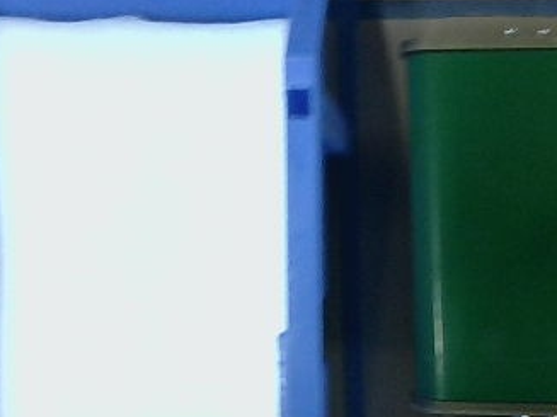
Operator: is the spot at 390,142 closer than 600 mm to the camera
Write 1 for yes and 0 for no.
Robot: 1
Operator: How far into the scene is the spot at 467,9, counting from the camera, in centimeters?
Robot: 38.1 cm.
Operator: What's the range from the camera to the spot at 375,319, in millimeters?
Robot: 398 mm.
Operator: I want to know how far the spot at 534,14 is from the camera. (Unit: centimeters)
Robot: 37.4 cm.
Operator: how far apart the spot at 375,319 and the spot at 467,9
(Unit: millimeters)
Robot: 162 mm.
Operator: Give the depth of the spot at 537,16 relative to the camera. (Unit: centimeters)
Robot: 37.3 cm.
